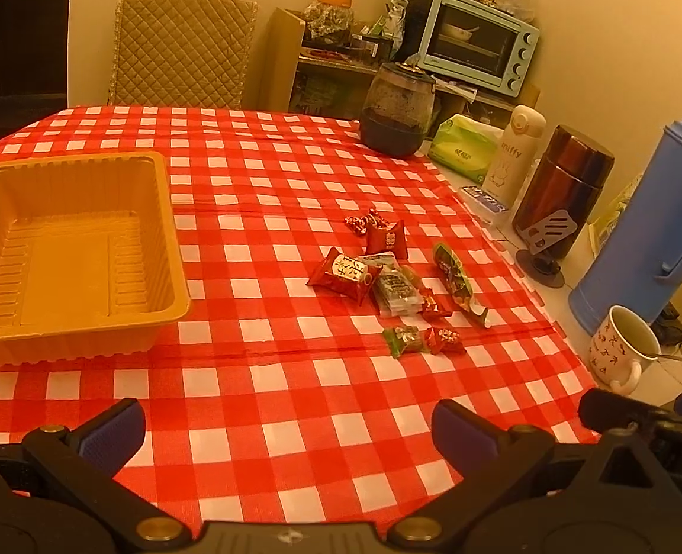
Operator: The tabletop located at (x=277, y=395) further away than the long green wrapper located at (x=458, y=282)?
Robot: no
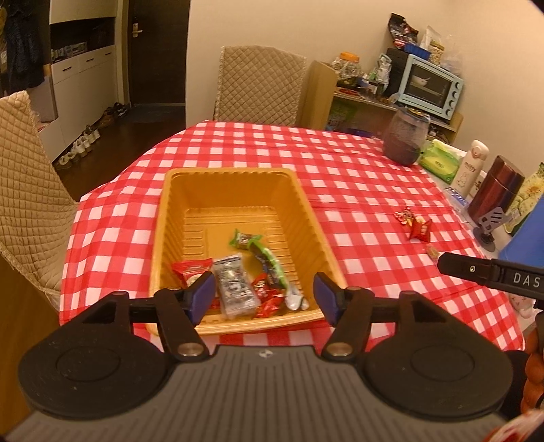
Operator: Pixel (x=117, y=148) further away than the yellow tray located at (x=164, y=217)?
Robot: yes
